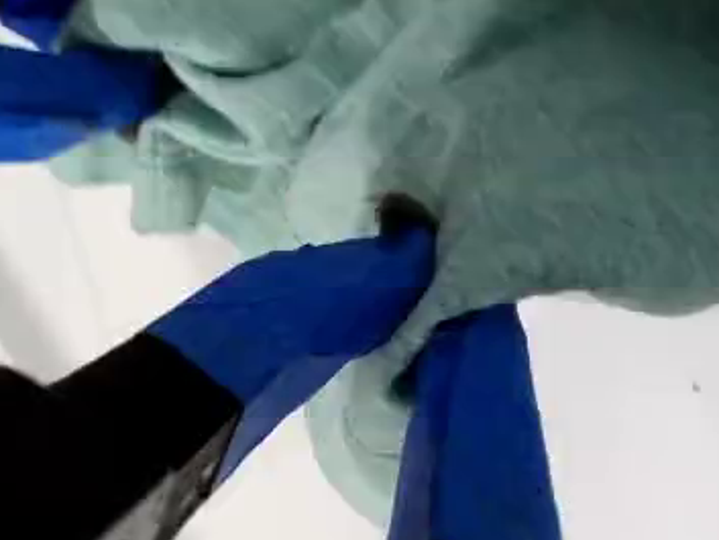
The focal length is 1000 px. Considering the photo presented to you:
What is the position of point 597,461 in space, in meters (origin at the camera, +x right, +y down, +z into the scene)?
(0.062, 0.050, 0.253)

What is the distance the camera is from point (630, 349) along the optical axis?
0.778ft

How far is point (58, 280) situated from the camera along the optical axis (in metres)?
0.470

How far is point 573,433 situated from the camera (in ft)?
0.843

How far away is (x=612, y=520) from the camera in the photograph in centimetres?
25.5

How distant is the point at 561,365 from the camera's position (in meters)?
0.255

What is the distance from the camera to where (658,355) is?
0.232 metres

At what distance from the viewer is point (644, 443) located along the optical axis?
0.790ft

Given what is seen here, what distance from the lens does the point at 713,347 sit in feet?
0.721

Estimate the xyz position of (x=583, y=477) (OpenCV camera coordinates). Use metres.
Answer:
(0.059, 0.055, 0.258)

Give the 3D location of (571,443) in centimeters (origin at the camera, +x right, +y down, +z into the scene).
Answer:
(5.6, 4.6, 25.8)

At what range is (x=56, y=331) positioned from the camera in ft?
1.593
